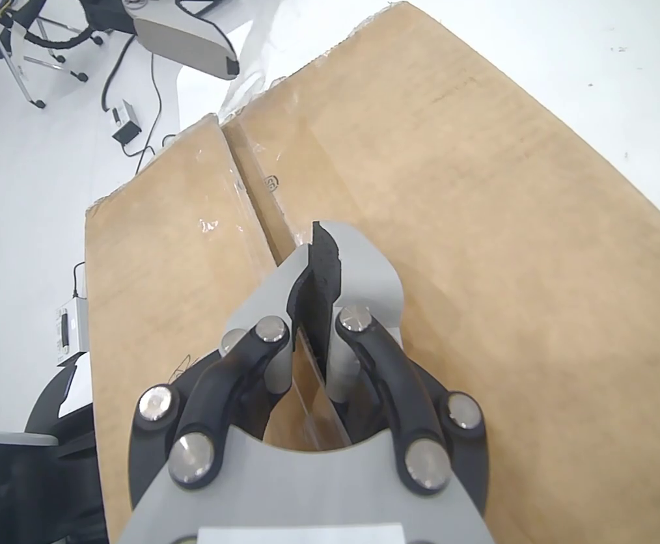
(1) Which object lies further away from the lens, the surface at [405, 420] or the tape seen at [257, 153]?
Solution: the tape seen at [257, 153]
(2) Which object lies further away from the lens, the surface at [406, 146] or the surface at [269, 186]?
Solution: the surface at [269, 186]
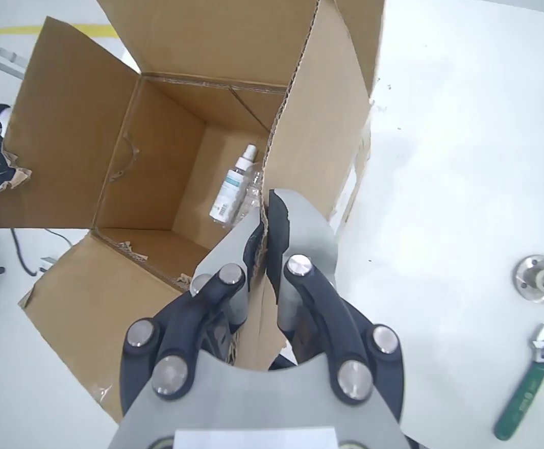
(3) Which object lies further away from the lens, the surface at [201, 324] or the surface at [422, 215]?
Solution: the surface at [422, 215]
(4) Which object lies further away from the lens, the surface at [508, 247] or the surface at [69, 6]?
Solution: the surface at [69, 6]
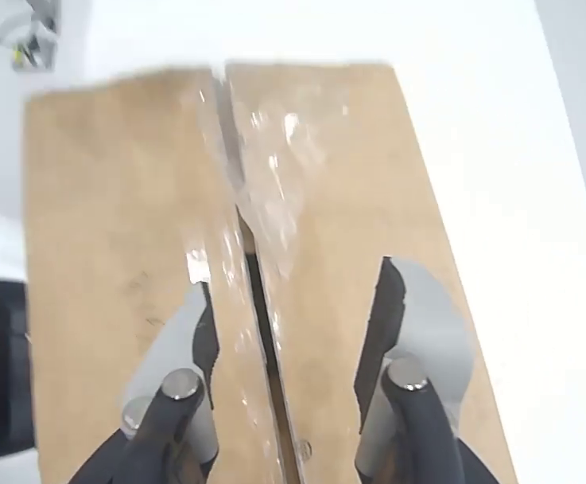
(5) Which object lies further away from the lens, the surface at [528, 318] or the box seen at [119, 202]?
Solution: the surface at [528, 318]
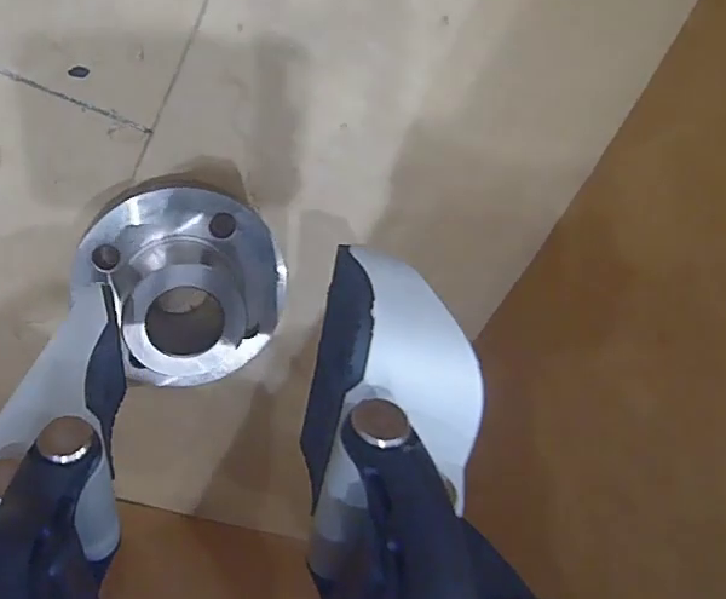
(6) Which object lies further away from the lens, the metal flange seen at [184, 281] or the surface at [374, 224]?
Solution: the surface at [374, 224]
